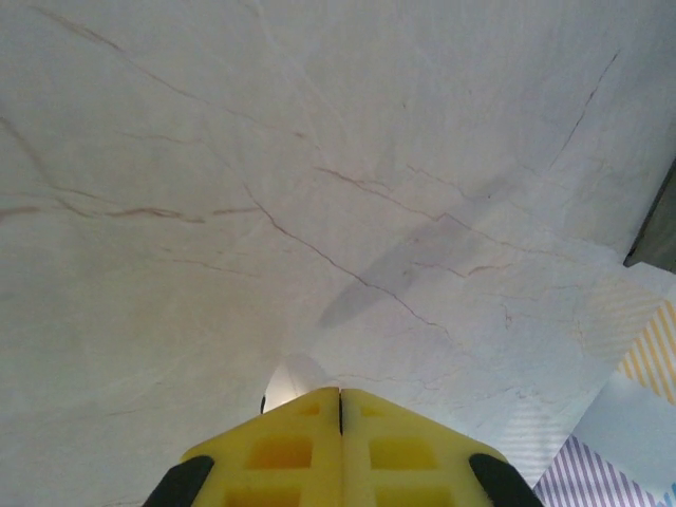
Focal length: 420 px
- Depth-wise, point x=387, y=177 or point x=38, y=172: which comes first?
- point x=38, y=172
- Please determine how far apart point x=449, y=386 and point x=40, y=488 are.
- 151 mm
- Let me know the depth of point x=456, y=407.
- 202 mm
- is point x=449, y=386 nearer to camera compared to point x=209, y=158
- nope
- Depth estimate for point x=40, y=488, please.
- 89 mm
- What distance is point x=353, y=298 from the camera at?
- 120 mm
